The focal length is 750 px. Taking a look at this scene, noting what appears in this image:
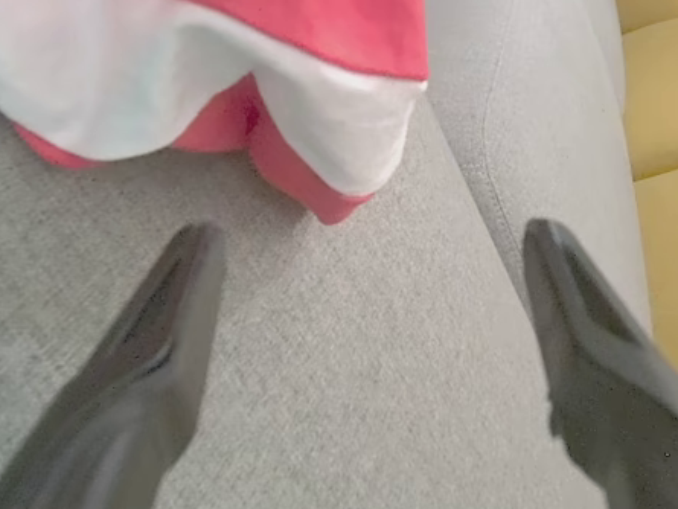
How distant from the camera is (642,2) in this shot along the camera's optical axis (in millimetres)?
2634

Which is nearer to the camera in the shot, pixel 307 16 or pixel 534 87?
pixel 307 16

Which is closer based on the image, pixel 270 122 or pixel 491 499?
pixel 270 122

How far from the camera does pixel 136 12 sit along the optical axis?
0.426 ft

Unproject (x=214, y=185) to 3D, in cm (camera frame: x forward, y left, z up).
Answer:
(19.9, 3.3, 1.9)

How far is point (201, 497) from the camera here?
0.172m

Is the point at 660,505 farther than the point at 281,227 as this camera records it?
No

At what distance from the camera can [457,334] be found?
1.048ft

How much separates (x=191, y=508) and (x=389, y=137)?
0.302ft

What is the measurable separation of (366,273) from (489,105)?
472 millimetres

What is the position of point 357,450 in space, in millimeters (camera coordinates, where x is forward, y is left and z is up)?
(226, -6, -58)

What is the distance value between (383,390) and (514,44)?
66.8 cm

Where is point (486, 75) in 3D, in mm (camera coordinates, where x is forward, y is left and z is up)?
(734, -150, 181)

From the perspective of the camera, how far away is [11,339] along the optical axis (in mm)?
141

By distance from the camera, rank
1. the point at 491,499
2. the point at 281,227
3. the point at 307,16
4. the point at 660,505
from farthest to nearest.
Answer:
the point at 491,499, the point at 281,227, the point at 307,16, the point at 660,505

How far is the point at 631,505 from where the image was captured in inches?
2.82

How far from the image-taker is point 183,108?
0.145m

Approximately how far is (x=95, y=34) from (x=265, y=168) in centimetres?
6.2

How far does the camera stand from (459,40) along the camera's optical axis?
0.815 meters

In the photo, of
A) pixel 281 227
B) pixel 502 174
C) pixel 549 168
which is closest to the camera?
pixel 281 227

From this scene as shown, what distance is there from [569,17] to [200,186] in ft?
3.641

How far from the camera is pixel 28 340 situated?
0.472 ft

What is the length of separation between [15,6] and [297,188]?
8.1 centimetres
